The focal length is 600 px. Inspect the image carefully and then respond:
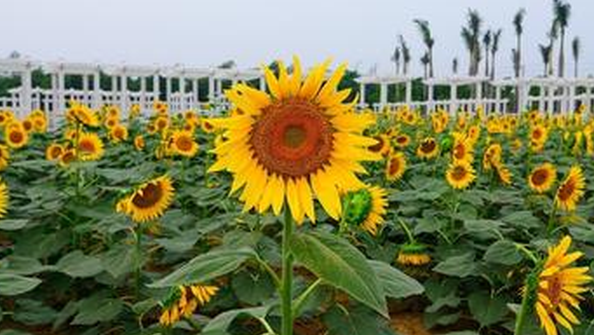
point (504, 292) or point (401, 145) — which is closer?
point (504, 292)

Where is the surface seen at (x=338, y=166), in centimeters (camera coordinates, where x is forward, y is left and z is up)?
(135, -9, 0)

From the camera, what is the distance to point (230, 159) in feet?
4.36

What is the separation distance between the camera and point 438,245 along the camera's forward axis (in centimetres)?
356

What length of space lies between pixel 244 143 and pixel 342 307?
3.04 ft

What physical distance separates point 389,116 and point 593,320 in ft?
26.4

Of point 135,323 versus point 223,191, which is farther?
point 223,191

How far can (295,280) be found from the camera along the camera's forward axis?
8.04ft

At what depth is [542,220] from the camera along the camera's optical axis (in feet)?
13.0

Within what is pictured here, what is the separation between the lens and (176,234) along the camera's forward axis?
327 cm

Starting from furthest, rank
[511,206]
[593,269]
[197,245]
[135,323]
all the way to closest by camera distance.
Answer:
[511,206] → [197,245] → [135,323] → [593,269]

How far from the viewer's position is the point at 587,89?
14389mm

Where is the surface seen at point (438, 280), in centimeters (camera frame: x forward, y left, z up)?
(351, -82, -66)

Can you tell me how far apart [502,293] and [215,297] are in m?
1.48

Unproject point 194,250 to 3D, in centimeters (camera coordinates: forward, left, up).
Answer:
(343, 59, -47)

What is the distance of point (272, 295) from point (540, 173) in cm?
232

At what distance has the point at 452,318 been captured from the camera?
314cm

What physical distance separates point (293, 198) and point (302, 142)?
133mm

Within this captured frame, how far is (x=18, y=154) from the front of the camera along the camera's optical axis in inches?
212

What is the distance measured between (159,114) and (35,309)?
472cm

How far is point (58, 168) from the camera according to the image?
171 inches

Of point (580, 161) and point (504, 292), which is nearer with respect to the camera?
point (504, 292)

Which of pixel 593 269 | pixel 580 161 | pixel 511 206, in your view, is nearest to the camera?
pixel 593 269
